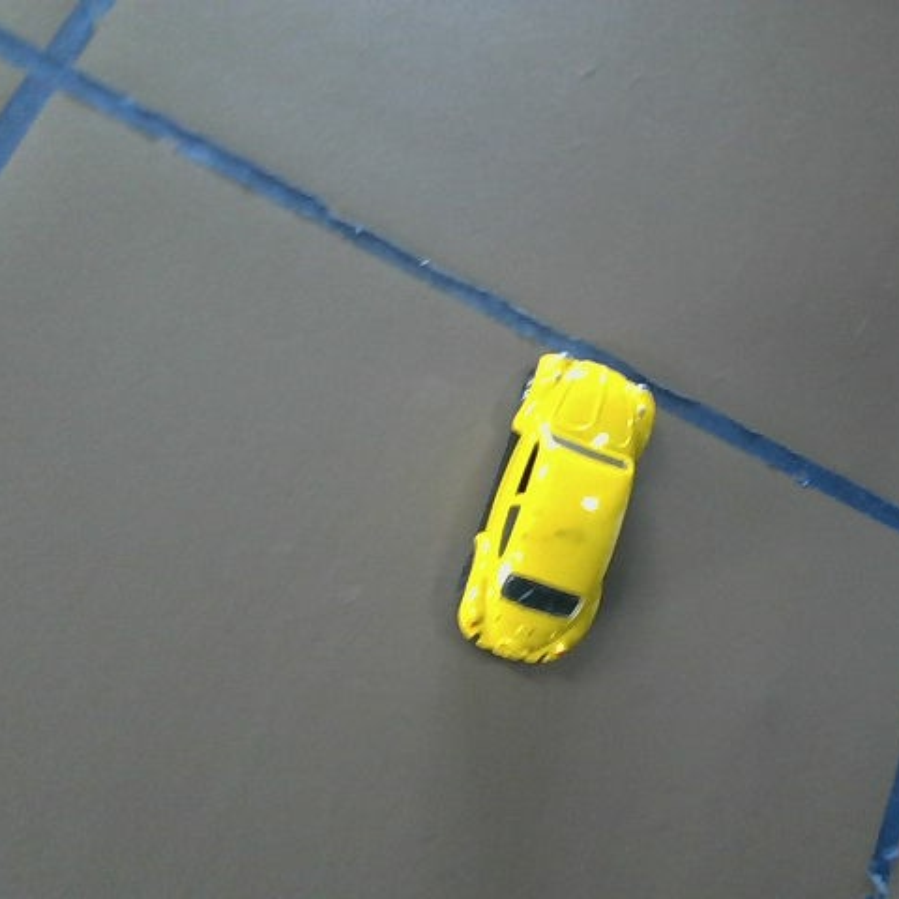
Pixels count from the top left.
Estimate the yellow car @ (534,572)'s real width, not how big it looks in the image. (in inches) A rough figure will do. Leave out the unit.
2
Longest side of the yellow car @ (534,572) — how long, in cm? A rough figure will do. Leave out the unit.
11
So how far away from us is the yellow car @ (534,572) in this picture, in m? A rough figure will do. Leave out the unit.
0.29
